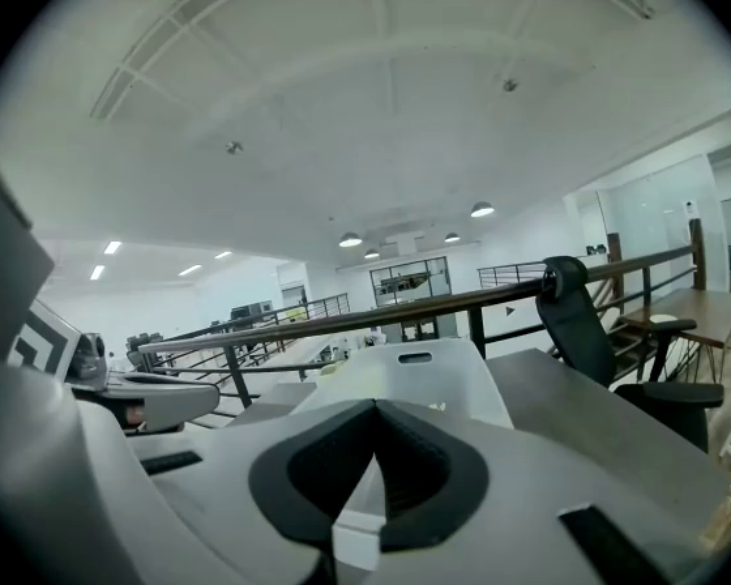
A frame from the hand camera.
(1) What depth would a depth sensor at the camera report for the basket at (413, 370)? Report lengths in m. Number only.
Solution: 0.42
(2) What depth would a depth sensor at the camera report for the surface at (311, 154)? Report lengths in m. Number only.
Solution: 2.81
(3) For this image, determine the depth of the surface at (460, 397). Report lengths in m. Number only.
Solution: 0.36
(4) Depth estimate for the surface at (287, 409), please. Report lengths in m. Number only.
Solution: 0.62
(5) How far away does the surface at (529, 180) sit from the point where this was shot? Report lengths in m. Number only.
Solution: 2.98
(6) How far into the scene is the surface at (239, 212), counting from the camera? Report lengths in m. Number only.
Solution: 2.77
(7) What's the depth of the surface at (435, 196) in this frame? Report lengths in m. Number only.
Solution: 4.70
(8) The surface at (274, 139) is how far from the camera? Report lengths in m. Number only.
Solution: 2.28
